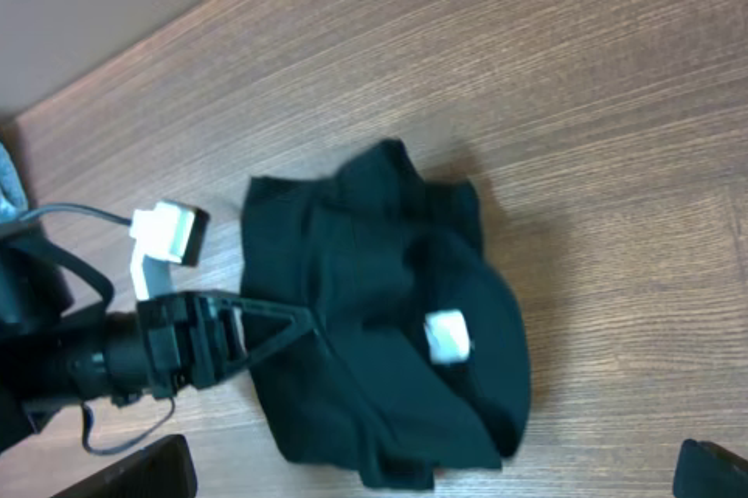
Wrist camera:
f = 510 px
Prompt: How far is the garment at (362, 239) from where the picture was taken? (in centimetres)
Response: around 26.3 cm

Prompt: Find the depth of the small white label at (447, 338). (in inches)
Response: around 11.2 in

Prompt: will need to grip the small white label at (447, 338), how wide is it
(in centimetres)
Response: around 2.4 cm

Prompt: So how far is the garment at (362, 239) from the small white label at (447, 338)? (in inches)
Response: around 2.9 in

